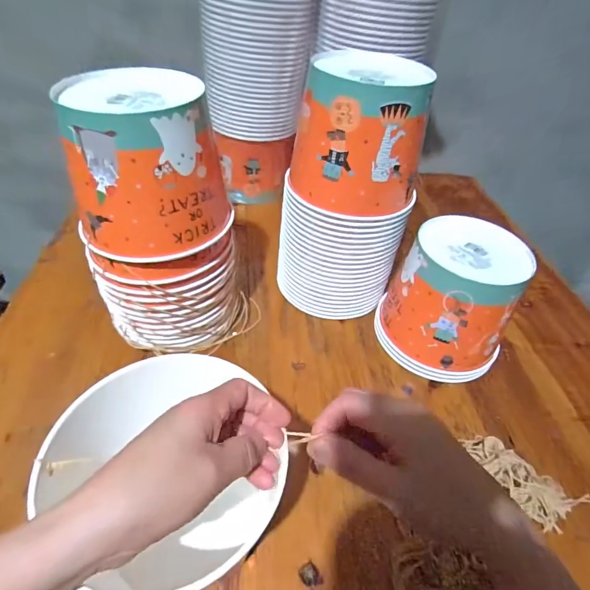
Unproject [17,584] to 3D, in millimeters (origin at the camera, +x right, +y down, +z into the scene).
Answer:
(-122, 127, 168)

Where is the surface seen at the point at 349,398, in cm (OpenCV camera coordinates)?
(3.6, 6.8, 25.2)

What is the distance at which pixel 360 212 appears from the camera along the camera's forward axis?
1.431ft

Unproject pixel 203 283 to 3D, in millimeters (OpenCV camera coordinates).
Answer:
(-105, -13, 438)

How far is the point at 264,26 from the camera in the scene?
21.80 inches

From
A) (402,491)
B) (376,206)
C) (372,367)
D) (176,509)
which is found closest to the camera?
(176,509)

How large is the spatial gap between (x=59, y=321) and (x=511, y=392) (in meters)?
0.593

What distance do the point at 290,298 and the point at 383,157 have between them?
243mm

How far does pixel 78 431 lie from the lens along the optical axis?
278 mm

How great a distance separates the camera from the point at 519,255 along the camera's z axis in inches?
17.39

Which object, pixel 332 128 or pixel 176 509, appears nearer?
pixel 176 509

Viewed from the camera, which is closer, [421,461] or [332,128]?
[421,461]

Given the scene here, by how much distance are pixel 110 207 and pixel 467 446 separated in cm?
43.9

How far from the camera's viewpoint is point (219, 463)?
213 millimetres

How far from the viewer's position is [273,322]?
536mm

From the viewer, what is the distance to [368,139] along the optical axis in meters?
0.386

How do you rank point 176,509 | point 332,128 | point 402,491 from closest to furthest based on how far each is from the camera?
1. point 176,509
2. point 402,491
3. point 332,128

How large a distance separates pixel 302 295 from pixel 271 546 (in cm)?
30.8

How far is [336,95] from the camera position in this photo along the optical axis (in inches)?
14.69

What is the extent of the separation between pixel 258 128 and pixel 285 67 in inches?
3.96

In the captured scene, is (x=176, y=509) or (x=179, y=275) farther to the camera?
(x=179, y=275)

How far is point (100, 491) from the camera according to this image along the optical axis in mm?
190

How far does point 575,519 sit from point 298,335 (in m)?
0.349
